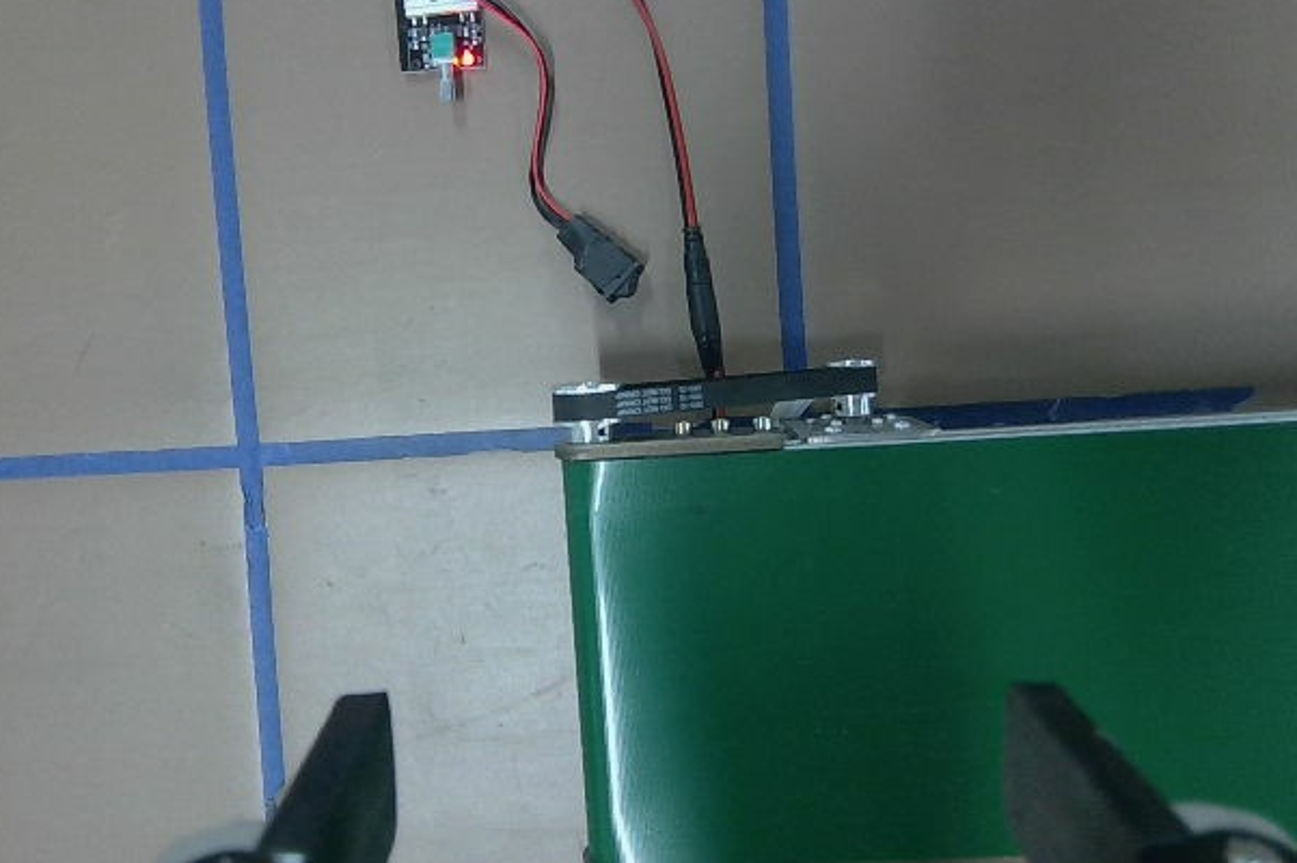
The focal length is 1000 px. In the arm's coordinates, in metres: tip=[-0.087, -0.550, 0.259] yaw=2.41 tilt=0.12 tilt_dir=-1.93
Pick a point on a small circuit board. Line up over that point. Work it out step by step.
Small circuit board: pixel (432, 7)
Spot straight below the gripper: (678, 514)
Gap right in the picture ≈ -0.097 m
Gap up in the picture ≈ 0.201 m
Picture right, in the arm's axes = (cos(yaw), sin(yaw)) = (cos(2.41), sin(2.41)) = (-0.744, 0.668)
Picture up, in the arm's axes = (-sin(yaw), cos(yaw)) = (-0.668, -0.744)
Move = gap right × picture right + gap up × picture up = -0.097 × (-0.744, 0.668) + 0.201 × (-0.668, -0.744) = (-0.062, -0.214) m
New position = tip + move = (-0.087, -0.550) + (-0.062, -0.214) = (-0.149, -0.764) m
Distance to move = √((-0.062)² + (-0.214)²) = 0.223 m
Lined up already (within 0.02 m)? 0.223 ≥ 0.02, so no
